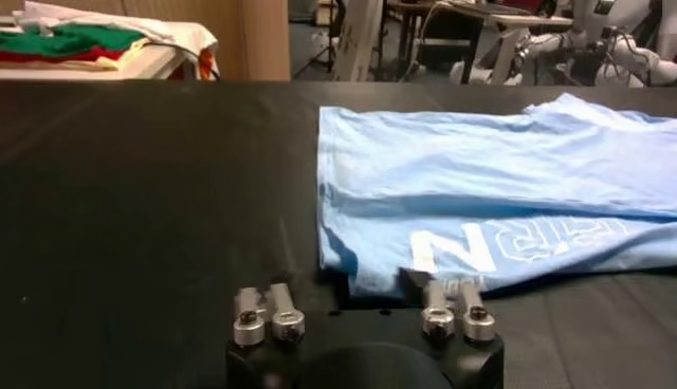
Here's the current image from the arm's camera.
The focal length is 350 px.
<question>What depth does the camera see point <120, 256> at? No need to be exact.</question>
<answer>25 cm.</answer>
<question>I want to know how far point <536, 88> is from the camera. No need to be exact.</question>
<answer>63 cm.</answer>
<question>Determine whether point <28, 106> is positioned farther from the camera than point <470, 62>. Reply YES or NO.</question>
<answer>NO.</answer>
